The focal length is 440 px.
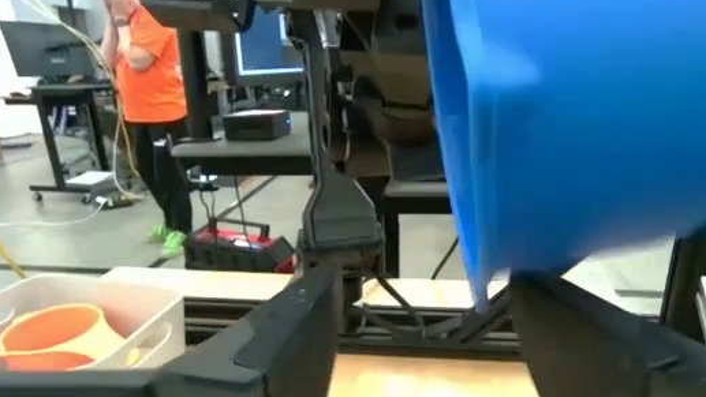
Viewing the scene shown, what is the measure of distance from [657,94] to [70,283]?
0.569 metres

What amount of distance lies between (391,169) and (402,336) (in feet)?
0.874

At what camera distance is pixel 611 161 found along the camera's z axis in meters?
0.072

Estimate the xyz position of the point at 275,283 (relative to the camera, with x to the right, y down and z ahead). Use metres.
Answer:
(-0.106, 0.118, 0.618)

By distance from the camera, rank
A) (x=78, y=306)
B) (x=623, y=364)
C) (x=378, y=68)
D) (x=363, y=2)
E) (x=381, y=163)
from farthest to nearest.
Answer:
(x=78, y=306), (x=381, y=163), (x=378, y=68), (x=363, y=2), (x=623, y=364)

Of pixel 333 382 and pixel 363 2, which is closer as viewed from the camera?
pixel 363 2

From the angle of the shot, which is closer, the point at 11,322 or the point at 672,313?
the point at 672,313

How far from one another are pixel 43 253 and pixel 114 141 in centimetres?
161.2

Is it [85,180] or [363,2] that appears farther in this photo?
[85,180]

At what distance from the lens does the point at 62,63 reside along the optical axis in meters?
3.832

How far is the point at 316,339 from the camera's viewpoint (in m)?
0.082

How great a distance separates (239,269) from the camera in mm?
1856

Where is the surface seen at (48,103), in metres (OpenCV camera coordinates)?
(-2.489, -0.780, 3.807)

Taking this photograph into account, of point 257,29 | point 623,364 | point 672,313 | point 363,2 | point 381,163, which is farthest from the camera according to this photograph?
point 257,29

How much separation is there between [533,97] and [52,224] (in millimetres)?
3985

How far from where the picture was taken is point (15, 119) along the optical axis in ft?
16.959

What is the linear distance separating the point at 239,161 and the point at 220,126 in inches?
5.53

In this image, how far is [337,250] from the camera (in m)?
0.453

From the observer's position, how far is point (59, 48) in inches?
150.28

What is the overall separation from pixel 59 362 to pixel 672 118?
0.499 meters

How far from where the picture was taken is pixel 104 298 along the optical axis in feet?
1.614

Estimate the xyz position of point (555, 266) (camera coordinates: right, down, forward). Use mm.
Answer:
(45, 15, 94)

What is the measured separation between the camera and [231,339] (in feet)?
0.224
